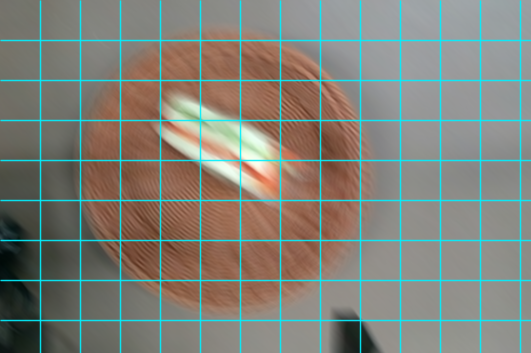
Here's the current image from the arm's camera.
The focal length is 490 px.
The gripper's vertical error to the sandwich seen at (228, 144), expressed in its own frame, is 18 millimeters up.
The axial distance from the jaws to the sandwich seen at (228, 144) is 283 millimeters.
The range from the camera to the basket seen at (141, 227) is 545 millimeters.
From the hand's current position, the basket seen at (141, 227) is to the left.
